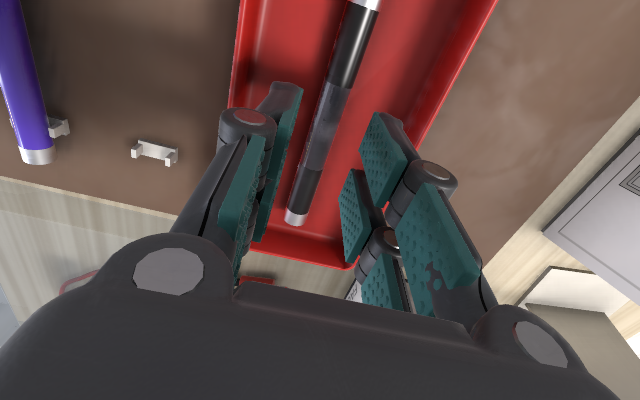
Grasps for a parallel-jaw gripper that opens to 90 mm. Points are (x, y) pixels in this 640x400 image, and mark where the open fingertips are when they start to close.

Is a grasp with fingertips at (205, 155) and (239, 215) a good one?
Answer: No

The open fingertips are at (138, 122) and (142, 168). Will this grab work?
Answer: Yes

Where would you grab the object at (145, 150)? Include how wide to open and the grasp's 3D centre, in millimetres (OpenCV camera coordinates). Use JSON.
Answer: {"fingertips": [[111, 129], [201, 170]], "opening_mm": 56, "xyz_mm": [-103, -31, 189]}

